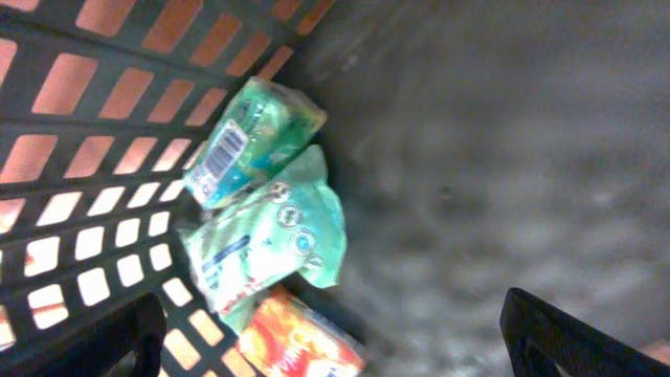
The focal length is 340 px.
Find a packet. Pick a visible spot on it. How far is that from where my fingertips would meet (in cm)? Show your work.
Where the fingertips would meet: at (331, 309), depth ≈ 9.5 cm
Packet: at (268, 125), depth ≈ 17.3 cm
Ahead = object depth − fingertip depth = 17.3 − 9.5 = 7.8 cm
Right of the fingertips ≈ -3.3 cm
Down from the fingertips ≈ -6.6 cm
Straight-line distance = √(ahead² + right² + down²) = √(7.8² + (-3.3)² + (-6.6)²) = 10.7 cm
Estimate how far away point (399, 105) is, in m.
0.194
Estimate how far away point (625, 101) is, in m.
0.161
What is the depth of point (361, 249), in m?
0.216
